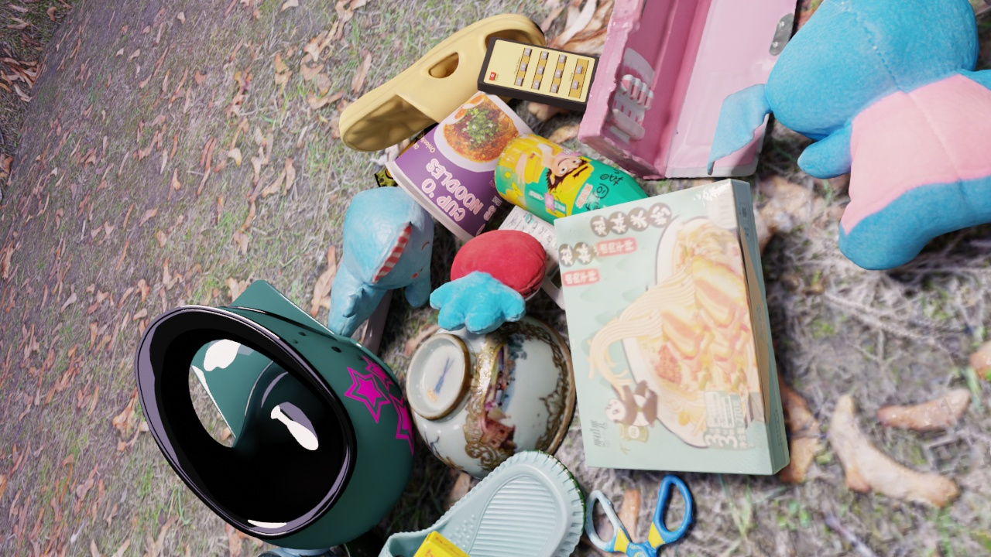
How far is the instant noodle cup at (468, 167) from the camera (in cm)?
70.4
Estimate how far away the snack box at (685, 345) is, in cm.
51.2
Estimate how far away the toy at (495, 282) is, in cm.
61.3
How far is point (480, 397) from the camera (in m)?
0.577
